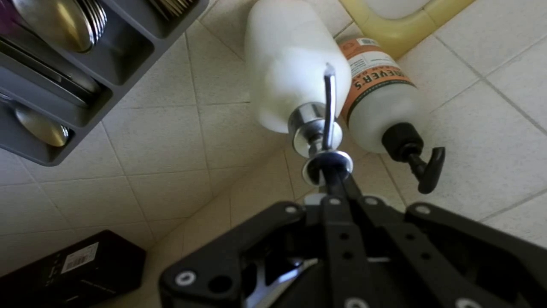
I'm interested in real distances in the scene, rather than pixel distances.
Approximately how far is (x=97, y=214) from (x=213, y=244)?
0.438 meters

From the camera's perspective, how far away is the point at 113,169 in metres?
0.405

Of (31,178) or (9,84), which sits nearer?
(9,84)

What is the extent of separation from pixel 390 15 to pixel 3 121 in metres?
0.408

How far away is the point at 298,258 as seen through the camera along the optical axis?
12.4 centimetres

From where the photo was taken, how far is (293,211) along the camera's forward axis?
0.119 metres

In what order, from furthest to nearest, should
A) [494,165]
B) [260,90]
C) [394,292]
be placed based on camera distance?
[494,165], [260,90], [394,292]

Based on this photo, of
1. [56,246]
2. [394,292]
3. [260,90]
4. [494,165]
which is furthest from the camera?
[56,246]

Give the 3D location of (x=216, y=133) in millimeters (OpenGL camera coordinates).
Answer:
(-74, 27, -388)

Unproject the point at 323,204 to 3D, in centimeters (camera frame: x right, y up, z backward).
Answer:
(1.9, -2.0, -12.5)

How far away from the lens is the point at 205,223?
18.07 inches

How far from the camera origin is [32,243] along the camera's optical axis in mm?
481

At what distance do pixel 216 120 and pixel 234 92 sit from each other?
0.148 feet

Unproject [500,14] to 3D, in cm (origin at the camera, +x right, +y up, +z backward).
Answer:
(20.7, 13.0, -29.1)

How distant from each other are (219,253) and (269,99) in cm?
12.9

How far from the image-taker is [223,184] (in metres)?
0.455

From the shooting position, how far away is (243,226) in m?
0.110

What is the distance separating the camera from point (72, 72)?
0.295 metres

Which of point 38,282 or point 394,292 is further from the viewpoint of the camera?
point 38,282

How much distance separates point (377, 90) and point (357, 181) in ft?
0.322

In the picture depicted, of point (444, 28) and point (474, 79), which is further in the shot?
point (444, 28)

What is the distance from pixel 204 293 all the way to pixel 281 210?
44 millimetres

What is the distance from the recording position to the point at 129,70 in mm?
280
